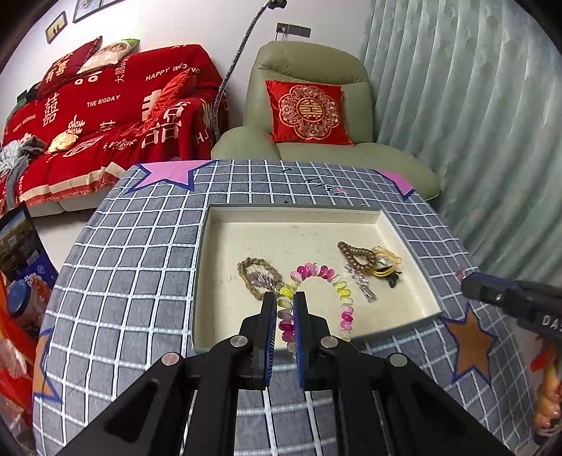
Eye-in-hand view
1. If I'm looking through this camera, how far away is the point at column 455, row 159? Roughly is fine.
0.73 m
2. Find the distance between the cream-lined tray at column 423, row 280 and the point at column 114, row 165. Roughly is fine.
1.14 m
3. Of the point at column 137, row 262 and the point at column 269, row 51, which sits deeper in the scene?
the point at column 269, row 51
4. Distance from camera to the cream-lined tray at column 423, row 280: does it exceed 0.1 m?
yep
